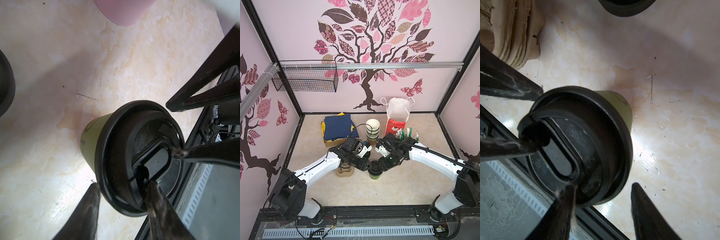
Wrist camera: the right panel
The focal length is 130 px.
For alignment with the tan pulp cup carrier at (514, 31), the direction of travel is left.
The displacement from the fingertips to the black sip lid at (581, 145) in the end-effector frame is 1.1 centimeters left, 3.4 centimeters up and 0.4 centimeters forward.
Depth-wise, along the approach, the tan pulp cup carrier at (514, 31) lies in front of the fingers by 11.0 centimeters.
